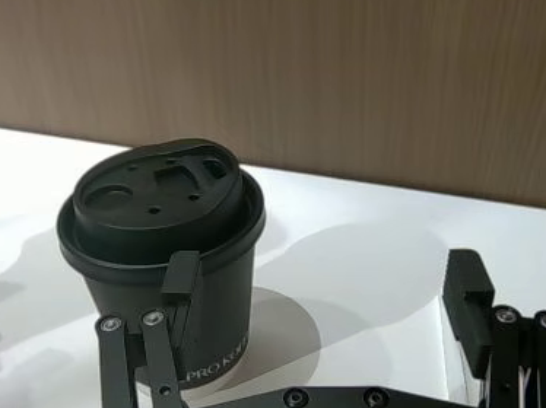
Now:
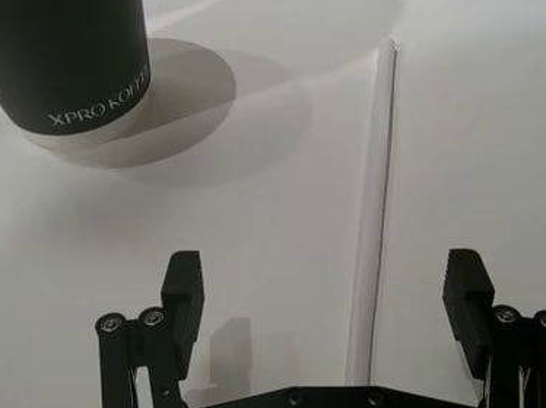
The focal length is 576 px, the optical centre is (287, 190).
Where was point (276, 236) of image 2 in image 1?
out of view
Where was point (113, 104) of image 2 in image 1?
[225, 361]
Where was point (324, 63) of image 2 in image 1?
[391, 310]
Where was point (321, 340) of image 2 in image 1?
out of view
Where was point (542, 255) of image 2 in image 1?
out of view
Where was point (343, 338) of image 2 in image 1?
out of view
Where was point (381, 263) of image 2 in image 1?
out of view
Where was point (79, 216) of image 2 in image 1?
out of view
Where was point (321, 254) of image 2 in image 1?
out of view
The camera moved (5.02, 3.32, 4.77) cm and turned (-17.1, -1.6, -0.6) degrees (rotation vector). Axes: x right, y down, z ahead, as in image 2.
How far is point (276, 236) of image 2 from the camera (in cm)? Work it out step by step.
In image 1: out of view, so can't triangulate
Depth ≈ 21.7 cm
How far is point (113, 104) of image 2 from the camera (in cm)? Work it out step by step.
In image 1: (225, 361)
Lens distortion: small
With the camera's turn undone = (225, 361) rotated by (17.1, 1.6, 0.6) degrees = (243, 184)
Shift in x = 243 - 113 = 130 px
Pixels from centre = 243 - 287 = -44 px
Depth = (focal length * move right - pixels from centre * move ahead) / shift = (576 * 5.02 - (-44) * 4.77) / 130 = (2891.52 - (-209.88)) / 130 = 3101.4 / 130 = 23.9 cm
